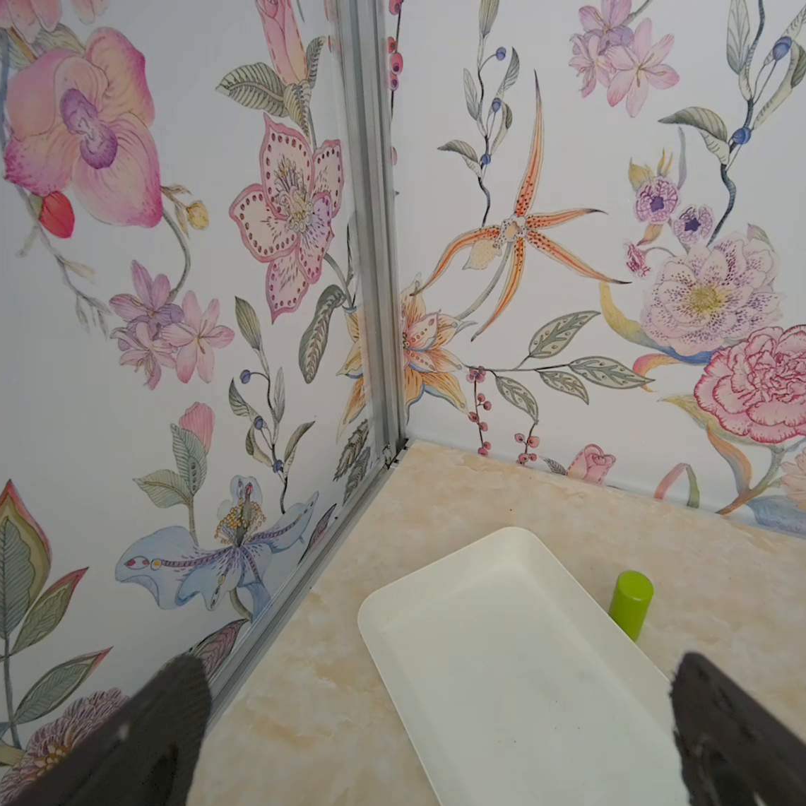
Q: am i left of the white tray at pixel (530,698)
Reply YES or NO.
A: YES
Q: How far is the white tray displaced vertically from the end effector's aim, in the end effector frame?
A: Measured in the wrist cam image, the white tray's vertical distance from the end effector's aim line is 28.0cm down.
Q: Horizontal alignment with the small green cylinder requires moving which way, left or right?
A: Compared with the jaws, the small green cylinder is off to the right.
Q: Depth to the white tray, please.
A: From the lens, the white tray is about 38.5cm away.
